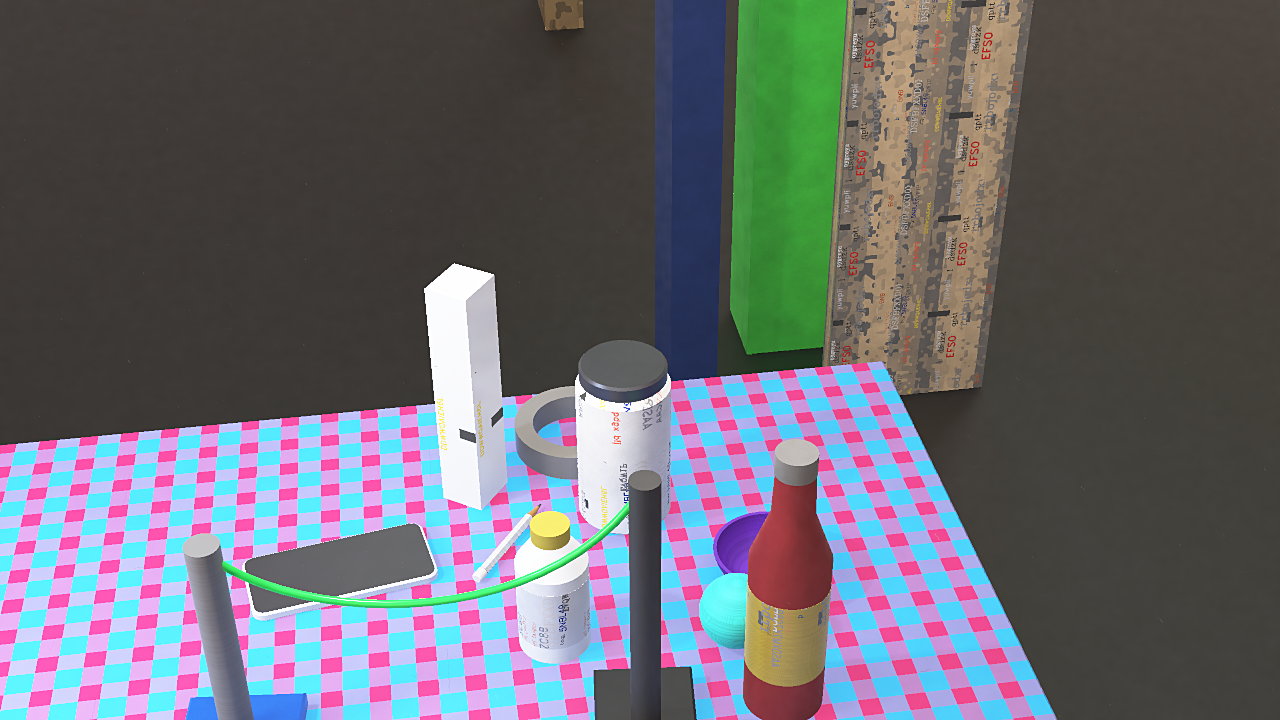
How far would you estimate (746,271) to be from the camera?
3055 mm

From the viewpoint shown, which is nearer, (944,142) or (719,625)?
(719,625)

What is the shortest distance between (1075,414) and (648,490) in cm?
203.0

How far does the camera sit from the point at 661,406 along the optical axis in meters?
1.357

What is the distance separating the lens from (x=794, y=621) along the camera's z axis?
1.184 m

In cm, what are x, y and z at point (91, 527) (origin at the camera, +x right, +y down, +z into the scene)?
(-46.7, 14.3, 143.4)

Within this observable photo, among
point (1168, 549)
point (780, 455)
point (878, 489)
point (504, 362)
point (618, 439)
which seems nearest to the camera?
point (780, 455)

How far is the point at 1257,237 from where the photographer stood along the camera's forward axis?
3475mm

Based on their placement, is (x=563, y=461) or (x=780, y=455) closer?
(x=780, y=455)

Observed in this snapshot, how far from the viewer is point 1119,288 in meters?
3.316

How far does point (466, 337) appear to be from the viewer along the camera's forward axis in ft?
4.421

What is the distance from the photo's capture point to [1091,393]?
3025 millimetres

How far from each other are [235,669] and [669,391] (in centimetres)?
40.9

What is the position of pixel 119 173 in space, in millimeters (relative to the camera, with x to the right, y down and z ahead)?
(-1154, -414, 3733)

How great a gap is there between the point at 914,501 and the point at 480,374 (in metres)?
0.392

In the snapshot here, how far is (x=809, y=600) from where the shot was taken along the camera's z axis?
46.31 inches

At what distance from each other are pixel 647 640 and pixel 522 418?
1.294 feet

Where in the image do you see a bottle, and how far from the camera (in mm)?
(788, 594), 1170 mm

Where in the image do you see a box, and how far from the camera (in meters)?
[467, 384], 1.375 meters
